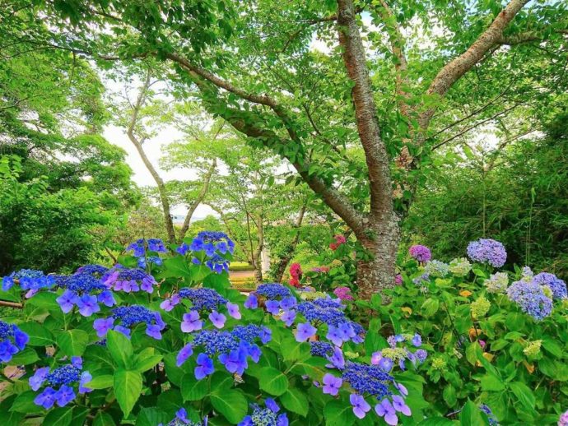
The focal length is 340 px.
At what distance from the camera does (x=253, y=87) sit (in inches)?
109

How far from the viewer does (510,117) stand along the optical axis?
7.81 metres

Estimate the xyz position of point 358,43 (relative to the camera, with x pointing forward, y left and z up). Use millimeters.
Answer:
(2141, -469, 1071)

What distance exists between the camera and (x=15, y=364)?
2.31 ft

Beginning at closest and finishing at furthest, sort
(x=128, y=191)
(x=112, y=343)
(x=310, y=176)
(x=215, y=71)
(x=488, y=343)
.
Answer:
1. (x=112, y=343)
2. (x=488, y=343)
3. (x=310, y=176)
4. (x=215, y=71)
5. (x=128, y=191)

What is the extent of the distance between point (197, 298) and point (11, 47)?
568 centimetres

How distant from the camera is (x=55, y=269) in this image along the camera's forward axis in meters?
6.19

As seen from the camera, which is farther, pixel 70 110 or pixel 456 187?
pixel 70 110

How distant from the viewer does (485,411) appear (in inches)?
37.9

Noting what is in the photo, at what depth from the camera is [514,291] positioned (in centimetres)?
129

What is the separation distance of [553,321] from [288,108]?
1.98m

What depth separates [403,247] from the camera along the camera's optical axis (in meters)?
3.56

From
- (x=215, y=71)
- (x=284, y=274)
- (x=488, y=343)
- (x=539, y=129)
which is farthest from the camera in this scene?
(x=284, y=274)

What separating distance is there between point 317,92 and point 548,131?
2.44 meters

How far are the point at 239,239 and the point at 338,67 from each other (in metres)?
7.49

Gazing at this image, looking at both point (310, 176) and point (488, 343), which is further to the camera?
point (310, 176)

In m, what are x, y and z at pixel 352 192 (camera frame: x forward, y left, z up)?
(2.28, -0.46, 0.14)

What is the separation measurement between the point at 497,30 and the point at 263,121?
1910 millimetres

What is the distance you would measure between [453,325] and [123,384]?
52.1 inches

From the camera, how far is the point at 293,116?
2357mm

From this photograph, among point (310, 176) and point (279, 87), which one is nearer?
point (310, 176)

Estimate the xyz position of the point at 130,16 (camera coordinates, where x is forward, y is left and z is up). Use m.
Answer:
(2.27, 1.02, 1.31)

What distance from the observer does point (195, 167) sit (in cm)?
1022
